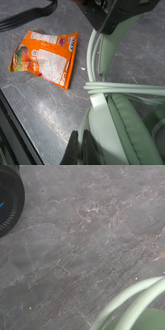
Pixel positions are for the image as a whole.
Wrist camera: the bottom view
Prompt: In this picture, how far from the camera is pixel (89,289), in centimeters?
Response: About 22.0 cm.

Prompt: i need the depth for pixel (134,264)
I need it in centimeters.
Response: It's about 24.9 cm away.

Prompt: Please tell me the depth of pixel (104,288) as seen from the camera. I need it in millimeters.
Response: Maybe 223 mm.

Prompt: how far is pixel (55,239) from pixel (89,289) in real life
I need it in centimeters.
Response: My estimate is 7.9 cm.

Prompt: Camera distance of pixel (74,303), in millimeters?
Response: It's roughly 208 mm from the lens.

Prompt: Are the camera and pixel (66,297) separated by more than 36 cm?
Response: No

